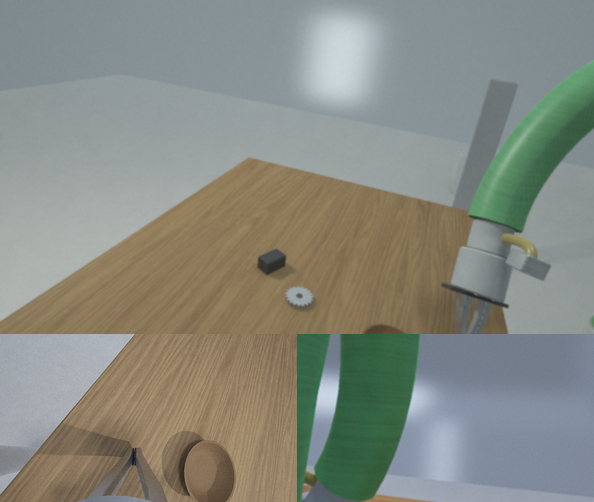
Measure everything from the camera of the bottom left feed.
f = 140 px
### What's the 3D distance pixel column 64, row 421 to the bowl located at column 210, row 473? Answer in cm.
19.4cm.

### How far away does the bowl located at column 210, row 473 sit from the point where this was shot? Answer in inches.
7.5in.

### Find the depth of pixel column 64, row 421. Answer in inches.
5.7in.

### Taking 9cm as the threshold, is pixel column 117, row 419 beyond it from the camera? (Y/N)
Y.

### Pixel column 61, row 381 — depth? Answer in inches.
35.1in.

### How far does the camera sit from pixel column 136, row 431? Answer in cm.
17.0cm.

